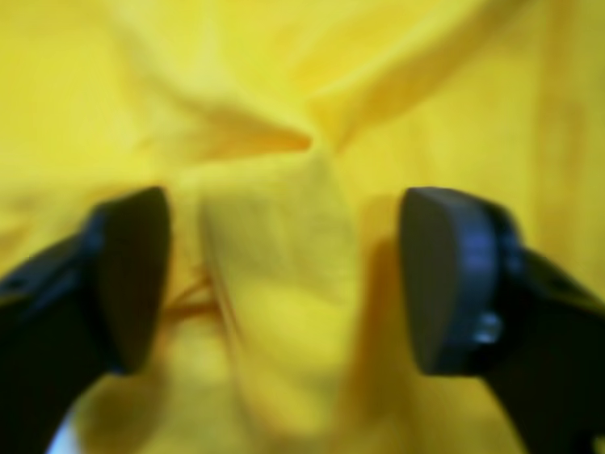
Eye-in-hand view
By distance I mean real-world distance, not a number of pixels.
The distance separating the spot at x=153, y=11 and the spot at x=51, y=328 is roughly 4.0 inches.
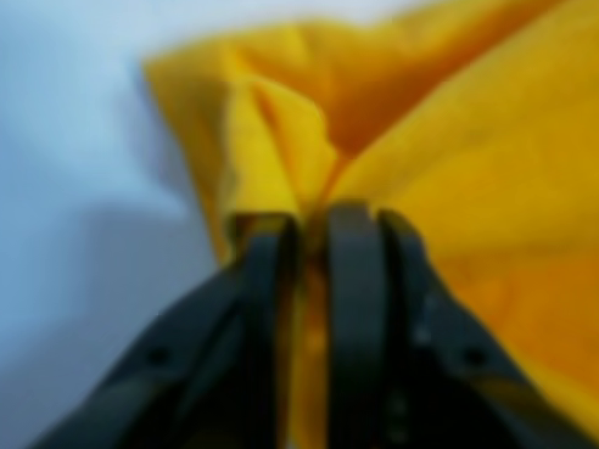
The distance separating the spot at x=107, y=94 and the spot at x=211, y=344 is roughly 3.7 inches.
